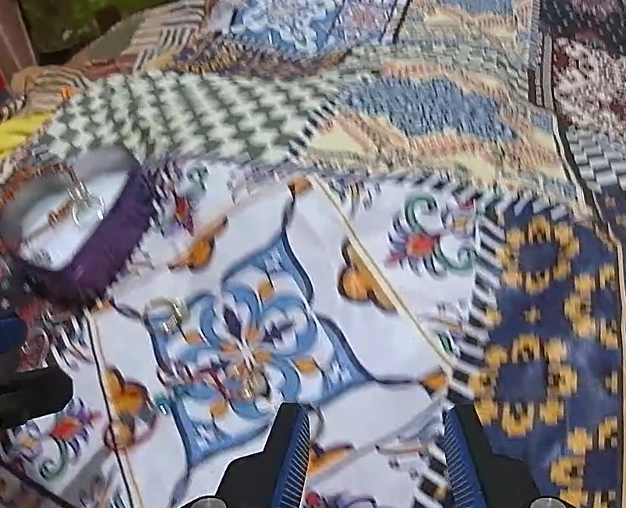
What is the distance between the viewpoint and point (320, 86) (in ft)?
1.106

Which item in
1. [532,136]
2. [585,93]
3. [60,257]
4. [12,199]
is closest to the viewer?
[60,257]

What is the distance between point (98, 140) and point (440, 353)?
31.0cm

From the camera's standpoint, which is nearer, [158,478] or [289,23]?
[158,478]

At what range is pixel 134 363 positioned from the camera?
222 millimetres

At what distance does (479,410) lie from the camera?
16.2 cm

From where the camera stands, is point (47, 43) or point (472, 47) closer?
point (472, 47)

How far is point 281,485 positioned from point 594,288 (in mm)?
155

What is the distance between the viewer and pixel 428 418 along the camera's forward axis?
0.565ft

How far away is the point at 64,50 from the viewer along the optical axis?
1.515 m

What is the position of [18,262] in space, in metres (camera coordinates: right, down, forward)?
(-0.173, 0.001, 0.244)

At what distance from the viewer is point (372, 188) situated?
9.59 inches

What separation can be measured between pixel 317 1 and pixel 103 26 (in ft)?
2.901

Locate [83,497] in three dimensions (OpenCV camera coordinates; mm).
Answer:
(-105, 103, 176)

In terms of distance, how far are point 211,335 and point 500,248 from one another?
146mm

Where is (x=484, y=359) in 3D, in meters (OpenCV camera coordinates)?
(0.068, 0.041, 0.179)

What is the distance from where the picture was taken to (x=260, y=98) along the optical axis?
325mm

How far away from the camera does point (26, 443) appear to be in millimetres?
195

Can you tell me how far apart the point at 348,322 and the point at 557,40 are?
0.515 metres

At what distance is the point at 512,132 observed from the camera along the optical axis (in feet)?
1.091

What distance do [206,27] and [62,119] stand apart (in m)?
0.317

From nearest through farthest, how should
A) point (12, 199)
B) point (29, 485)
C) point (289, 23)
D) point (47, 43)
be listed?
point (29, 485) → point (12, 199) → point (289, 23) → point (47, 43)

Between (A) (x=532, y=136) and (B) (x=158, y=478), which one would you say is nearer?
(B) (x=158, y=478)
